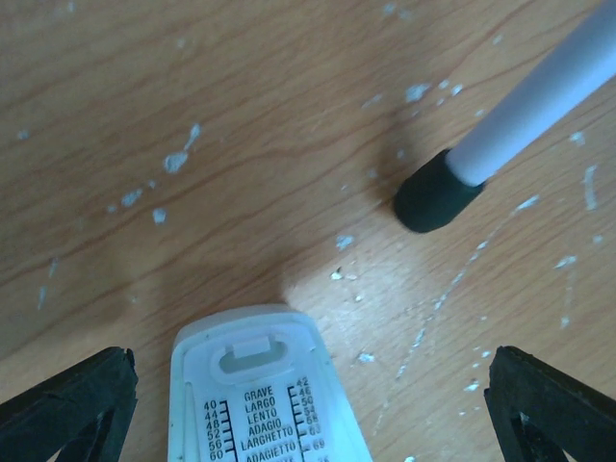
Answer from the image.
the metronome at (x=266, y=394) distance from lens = 9.5 centimetres
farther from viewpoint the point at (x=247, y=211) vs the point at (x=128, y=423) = the point at (x=247, y=211)
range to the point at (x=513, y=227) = 15.2 centimetres
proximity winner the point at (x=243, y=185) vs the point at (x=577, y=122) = the point at (x=243, y=185)
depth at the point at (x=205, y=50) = 10.5 centimetres
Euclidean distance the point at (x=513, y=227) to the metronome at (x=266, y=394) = 11.8 centimetres
